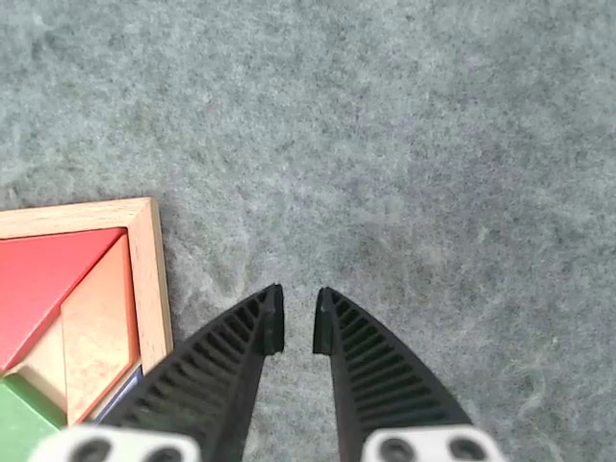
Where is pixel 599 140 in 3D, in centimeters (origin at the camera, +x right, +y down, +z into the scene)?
(11.7, -3.8, 18.2)

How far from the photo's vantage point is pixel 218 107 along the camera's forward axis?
17.5 cm

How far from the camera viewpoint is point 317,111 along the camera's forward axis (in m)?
0.177

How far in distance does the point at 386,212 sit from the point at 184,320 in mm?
92

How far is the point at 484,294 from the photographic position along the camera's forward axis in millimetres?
178

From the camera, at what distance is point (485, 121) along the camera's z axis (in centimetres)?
18.0

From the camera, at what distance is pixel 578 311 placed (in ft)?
0.586

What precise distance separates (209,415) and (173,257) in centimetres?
10.2

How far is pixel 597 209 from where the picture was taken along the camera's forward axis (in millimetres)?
181

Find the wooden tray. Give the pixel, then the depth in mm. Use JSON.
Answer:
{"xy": [147, 279], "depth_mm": 163}

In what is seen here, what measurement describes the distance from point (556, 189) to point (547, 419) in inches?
3.70

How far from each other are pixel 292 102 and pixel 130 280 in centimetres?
9.4

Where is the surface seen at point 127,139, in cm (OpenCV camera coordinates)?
(-7.5, -3.7, 17.3)

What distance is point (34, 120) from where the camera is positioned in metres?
0.171

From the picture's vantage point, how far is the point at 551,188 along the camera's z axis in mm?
180
